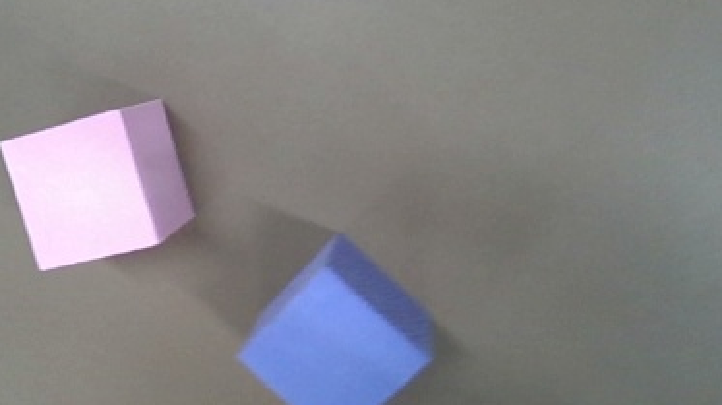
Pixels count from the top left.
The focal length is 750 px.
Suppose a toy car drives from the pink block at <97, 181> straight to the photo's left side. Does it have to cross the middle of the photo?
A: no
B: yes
A: no
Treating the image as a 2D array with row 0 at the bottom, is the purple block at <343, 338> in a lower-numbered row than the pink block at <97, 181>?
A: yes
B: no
A: yes
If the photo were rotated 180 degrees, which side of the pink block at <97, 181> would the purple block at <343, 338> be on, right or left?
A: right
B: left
B: left
